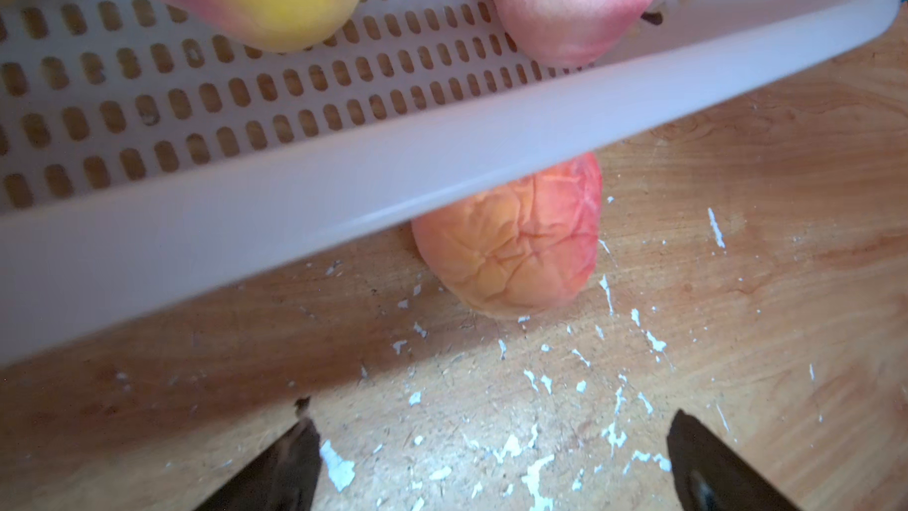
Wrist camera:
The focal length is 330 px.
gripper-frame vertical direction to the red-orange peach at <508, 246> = up
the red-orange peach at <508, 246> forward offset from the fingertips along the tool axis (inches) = 1.1
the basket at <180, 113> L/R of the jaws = left
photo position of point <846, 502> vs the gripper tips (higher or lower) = lower
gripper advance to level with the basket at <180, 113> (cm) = 6.5
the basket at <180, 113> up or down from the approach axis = up
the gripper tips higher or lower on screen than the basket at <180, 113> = lower
